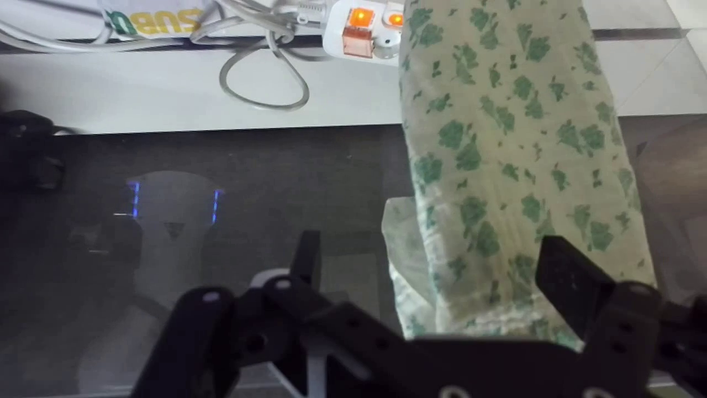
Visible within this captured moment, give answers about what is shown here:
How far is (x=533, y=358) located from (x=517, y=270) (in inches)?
4.06

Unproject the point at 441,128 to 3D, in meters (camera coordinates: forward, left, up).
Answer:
(0.213, -0.045, 0.038)

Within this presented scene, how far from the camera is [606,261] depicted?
0.206 m

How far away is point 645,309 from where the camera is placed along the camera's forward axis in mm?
105

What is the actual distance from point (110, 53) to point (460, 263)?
1.680ft

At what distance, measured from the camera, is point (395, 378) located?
7.2cm

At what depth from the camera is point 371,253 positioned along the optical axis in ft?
2.063

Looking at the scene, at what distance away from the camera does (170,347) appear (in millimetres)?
89

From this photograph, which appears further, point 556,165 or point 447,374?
point 556,165

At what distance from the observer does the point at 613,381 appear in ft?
0.238

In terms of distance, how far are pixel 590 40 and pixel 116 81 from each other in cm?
54.5

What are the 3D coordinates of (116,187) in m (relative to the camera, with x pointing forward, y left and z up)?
(0.638, 0.375, 0.021)

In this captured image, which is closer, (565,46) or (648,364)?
(648,364)

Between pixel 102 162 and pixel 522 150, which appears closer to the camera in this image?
pixel 522 150

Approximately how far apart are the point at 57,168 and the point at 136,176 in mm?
114

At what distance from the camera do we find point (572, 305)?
13.5cm

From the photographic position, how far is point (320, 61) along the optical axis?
0.529m
